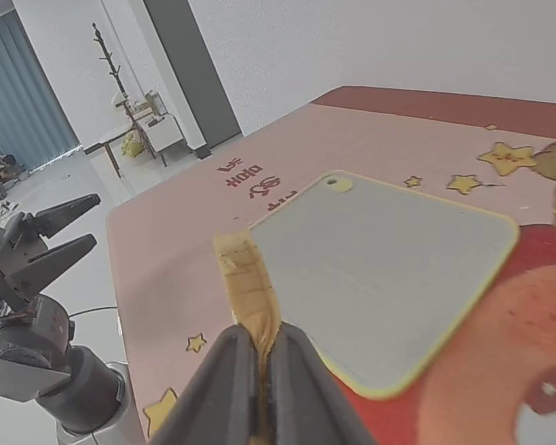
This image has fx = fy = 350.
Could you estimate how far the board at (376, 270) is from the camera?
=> 30.6 cm
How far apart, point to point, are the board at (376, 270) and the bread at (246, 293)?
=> 23.3 cm
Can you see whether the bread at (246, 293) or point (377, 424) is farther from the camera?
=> Point (377, 424)
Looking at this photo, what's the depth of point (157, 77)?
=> 293.6 cm
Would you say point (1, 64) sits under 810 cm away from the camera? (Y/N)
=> Y
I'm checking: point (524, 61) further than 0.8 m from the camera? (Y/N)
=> N
